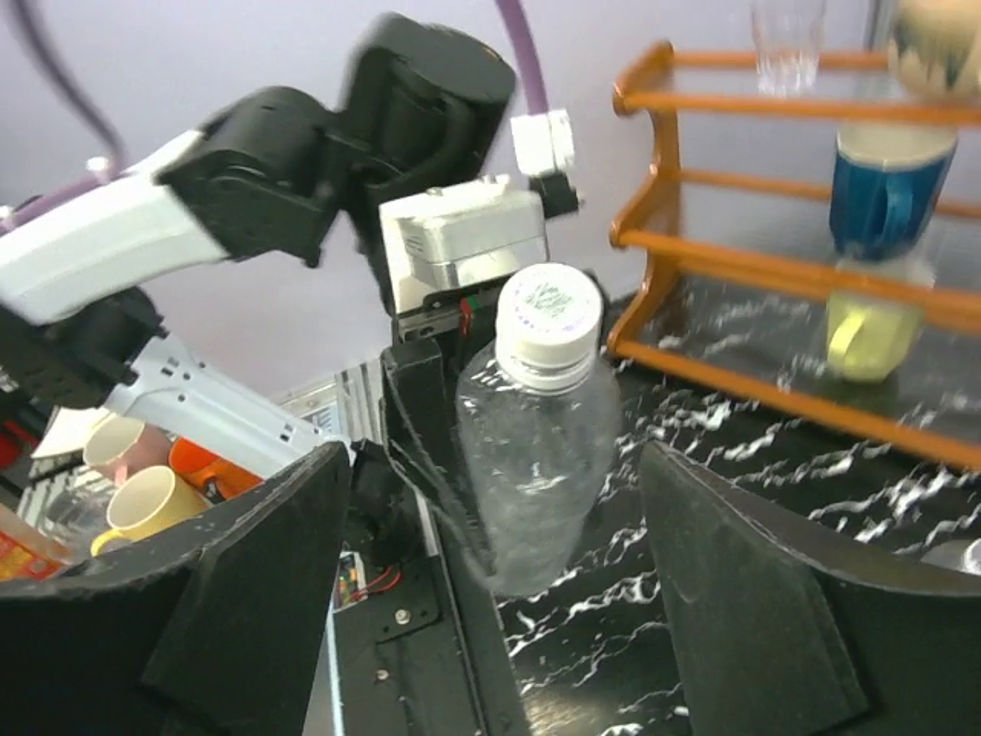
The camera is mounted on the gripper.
The sideways direction that takes the gripper toward the white cap seen at 549,305 is right.
Toward the white cap seen at 549,305, the bottle seen at 537,394 needs a camera-frame move of 0.2 cm to the right, 2.6 cm up and 1.6 cm back.
